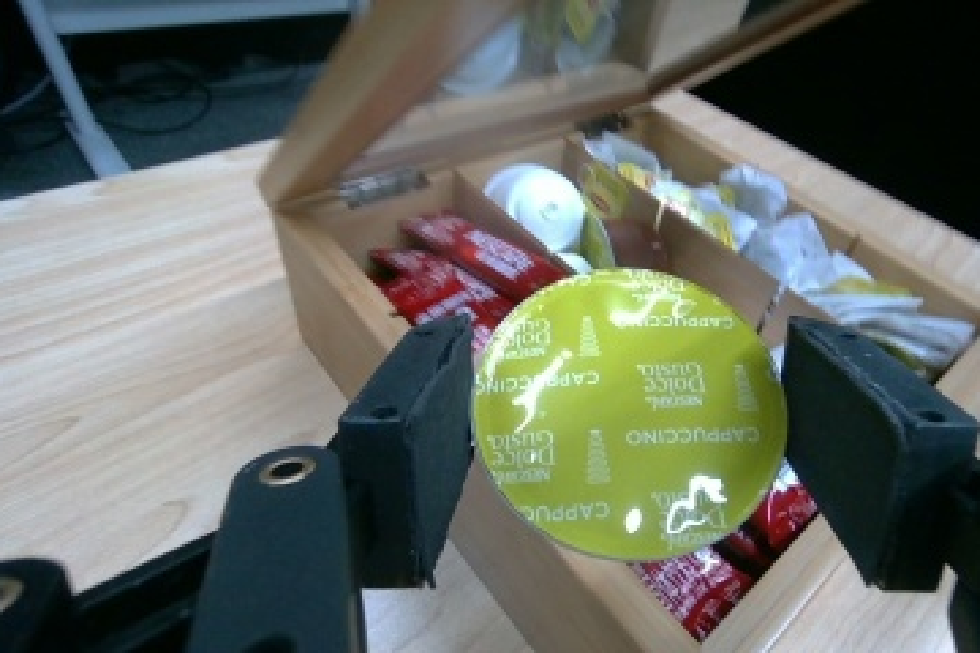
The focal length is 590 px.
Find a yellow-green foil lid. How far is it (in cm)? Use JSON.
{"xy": [630, 401], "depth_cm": 8.8}
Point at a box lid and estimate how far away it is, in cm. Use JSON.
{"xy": [426, 74], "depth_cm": 16.1}
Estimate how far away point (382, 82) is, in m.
0.156
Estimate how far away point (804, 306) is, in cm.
24.9
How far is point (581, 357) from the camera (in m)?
0.092
